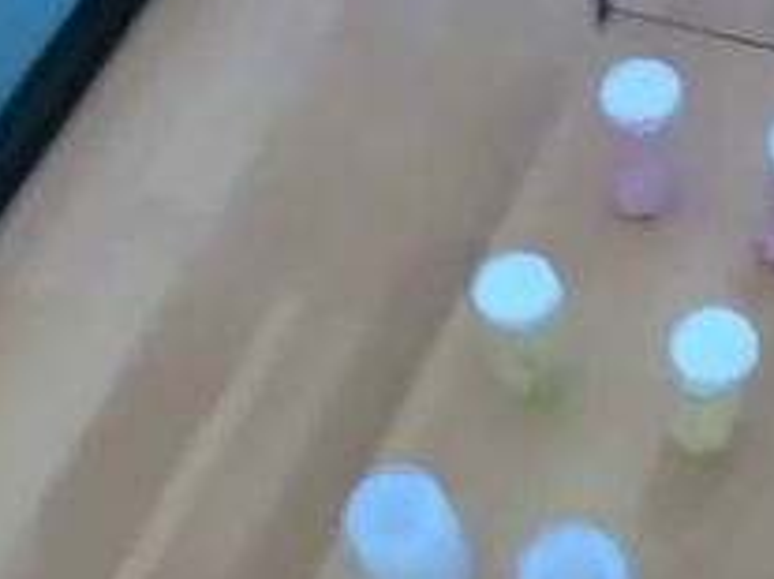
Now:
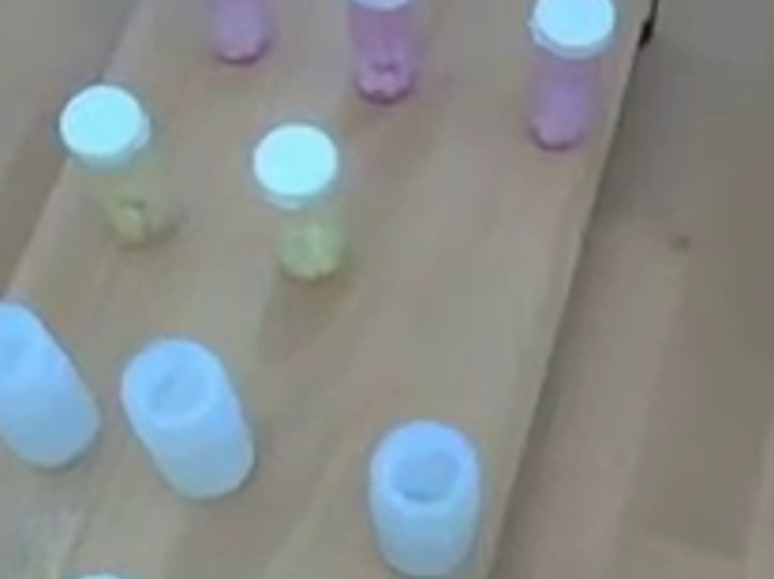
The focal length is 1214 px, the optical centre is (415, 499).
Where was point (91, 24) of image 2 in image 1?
[481, 165]
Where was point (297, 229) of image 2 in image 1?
[693, 405]
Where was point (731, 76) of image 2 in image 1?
out of view
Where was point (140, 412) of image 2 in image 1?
out of view
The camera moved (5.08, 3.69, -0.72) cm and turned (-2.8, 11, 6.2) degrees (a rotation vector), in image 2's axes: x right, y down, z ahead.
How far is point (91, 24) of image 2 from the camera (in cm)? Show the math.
Match in image 1: (481, 165)
Lens distortion: small
Corrected for the turn = (481, 165) rotated by (2.8, -11, -6.2) degrees = (205, 104)
Shift in x = 205 - 91 = 114 px
Pixels from centre = 205 - 415 = -210 px
Depth = (focal length · move right - pixels from centre · move ahead) / shift = (1214 · 5.08 - (-210) · (-0.72)) / 114 = (6167.12 - 151.2) / 114 = 6015.92 / 114 = 52.8 cm
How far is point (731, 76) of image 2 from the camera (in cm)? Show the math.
Match in image 1: out of view, so can't triangulate
Depth by eye ≈ 52.2 cm
